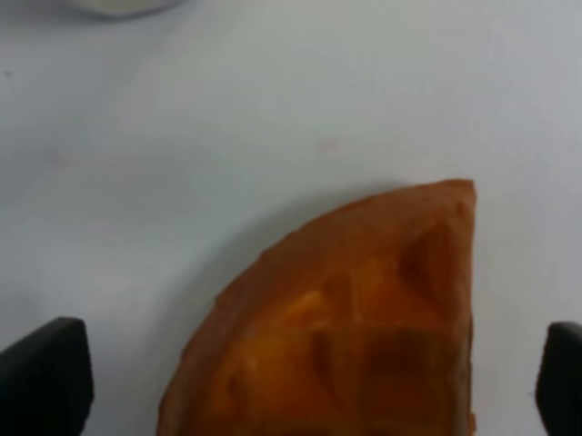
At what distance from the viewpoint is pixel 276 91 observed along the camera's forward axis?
5.30 inches

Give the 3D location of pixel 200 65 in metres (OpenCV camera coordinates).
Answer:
(-0.023, -0.038, 0.134)

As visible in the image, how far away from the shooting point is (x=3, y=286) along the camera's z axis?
5.63 inches

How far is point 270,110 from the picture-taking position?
135mm

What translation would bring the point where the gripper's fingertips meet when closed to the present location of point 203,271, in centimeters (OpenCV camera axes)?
(-2.7, -1.7, 1.8)

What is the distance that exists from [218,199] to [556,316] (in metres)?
0.091

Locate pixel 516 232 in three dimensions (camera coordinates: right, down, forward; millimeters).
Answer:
(55, 3, 138)

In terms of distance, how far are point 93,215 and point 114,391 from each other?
0.047 m

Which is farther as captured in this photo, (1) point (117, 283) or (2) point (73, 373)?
(1) point (117, 283)

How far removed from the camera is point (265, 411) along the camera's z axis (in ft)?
0.384

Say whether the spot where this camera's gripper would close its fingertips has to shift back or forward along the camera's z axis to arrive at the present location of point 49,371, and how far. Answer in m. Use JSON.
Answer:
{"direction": "back", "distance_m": 0.020}

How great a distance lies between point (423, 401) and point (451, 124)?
65 millimetres

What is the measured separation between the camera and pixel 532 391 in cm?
14.4

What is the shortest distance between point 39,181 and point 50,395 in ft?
0.189

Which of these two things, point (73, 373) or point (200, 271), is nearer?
point (73, 373)

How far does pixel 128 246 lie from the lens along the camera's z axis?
0.462 ft

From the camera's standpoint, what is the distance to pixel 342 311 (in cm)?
11.5

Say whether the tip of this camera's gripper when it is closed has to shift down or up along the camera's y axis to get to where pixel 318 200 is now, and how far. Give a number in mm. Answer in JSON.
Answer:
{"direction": "up", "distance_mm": 35}

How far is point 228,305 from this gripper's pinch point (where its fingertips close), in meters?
0.022

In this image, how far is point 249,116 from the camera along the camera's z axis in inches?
5.34

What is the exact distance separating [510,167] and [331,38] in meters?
0.054

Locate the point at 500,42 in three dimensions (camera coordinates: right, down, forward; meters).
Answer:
(0.048, -0.042, 0.131)

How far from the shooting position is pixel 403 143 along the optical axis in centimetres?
13.5

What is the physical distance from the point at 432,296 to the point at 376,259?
0.046ft
